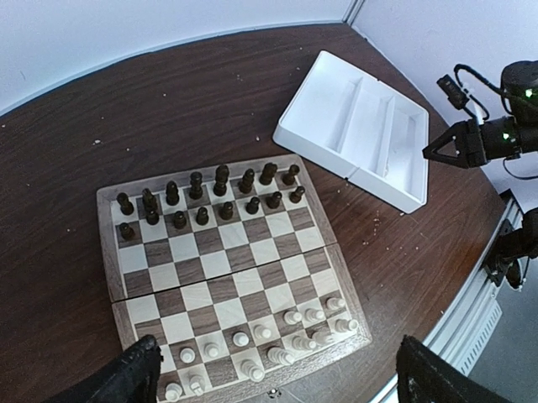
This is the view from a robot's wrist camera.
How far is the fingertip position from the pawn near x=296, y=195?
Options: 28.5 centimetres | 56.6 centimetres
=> 28.5 centimetres
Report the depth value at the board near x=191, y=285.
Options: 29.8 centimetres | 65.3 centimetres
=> 29.8 centimetres
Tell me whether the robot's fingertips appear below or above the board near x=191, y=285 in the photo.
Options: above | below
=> below
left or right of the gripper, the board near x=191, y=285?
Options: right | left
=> left
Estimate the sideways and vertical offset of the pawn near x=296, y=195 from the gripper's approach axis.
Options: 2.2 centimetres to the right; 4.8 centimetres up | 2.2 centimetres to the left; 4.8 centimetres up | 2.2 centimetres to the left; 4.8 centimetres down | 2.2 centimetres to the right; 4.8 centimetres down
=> 2.2 centimetres to the right; 4.8 centimetres down
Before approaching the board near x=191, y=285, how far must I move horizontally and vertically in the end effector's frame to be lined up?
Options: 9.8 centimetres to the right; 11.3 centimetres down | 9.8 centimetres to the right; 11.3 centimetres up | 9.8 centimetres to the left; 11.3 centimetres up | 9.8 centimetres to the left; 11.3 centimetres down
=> 9.8 centimetres to the left; 11.3 centimetres down
